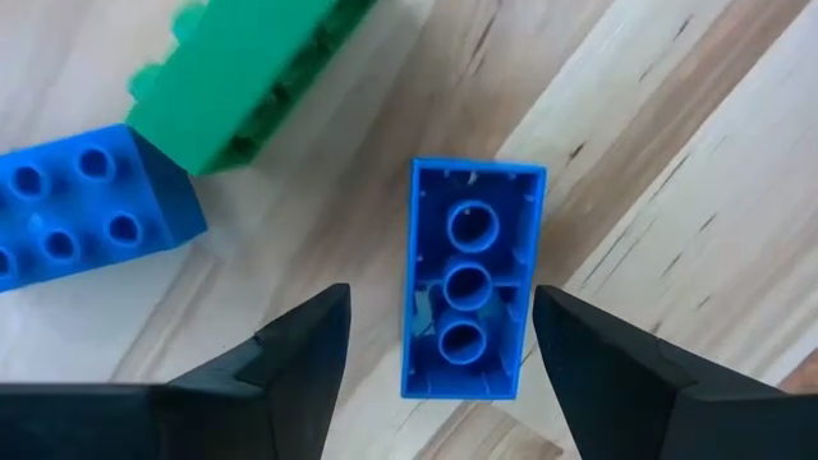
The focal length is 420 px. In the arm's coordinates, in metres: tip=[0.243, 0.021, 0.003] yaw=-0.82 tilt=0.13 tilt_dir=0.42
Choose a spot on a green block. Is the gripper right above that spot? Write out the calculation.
Green block: at (217, 97)
Going straight down, the gripper lands at: (449, 303)
Gap right in the picture: about -0.051 m
Gap up in the picture: about 0.052 m
Picture right, in the arm's axes = (cos(yaw), sin(yaw)) = (cos(-0.82), sin(-0.82)) = (0.682, -0.731)
Picture up, in the arm's axes = (-sin(yaw), cos(yaw)) = (0.731, 0.682)
Move = gap right * picture right + gap up * picture up = -0.051 * (0.682, -0.731) + 0.052 * (0.731, 0.682) = (0.003, 0.073) m
New position = tip + move = (0.243, 0.021) + (0.003, 0.073) = (0.246, 0.094) m
Length of the move = sqrt(0.003^2 + 0.073^2) = 0.073 m
Lined up (within 0.02 m)? 0.073 >= 0.02, so no
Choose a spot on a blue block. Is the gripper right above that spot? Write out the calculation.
Blue block: at (100, 208)
Going straight down, the gripper lands at: (449, 303)
Gap right in the picture: about -0.090 m
Gap up in the picture: about 0.027 m
Picture right, in the arm's axes = (cos(yaw), sin(yaw)) = (cos(-0.82), sin(-0.82)) = (0.682, -0.731)
Picture up, in the arm's axes = (-sin(yaw), cos(yaw)) = (0.731, 0.682)
Move = gap right * picture right + gap up * picture up = -0.090 * (0.682, -0.731) + 0.027 * (0.731, 0.682) = (-0.042, 0.084) m
New position = tip + move = (0.243, 0.021) + (-0.042, 0.084) = (0.201, 0.105) m
Length of the move = sqrt((-0.042)^2 + 0.084^2) = 0.094 m
Lined up (within 0.02 m)? 0.094 >= 0.02, so no
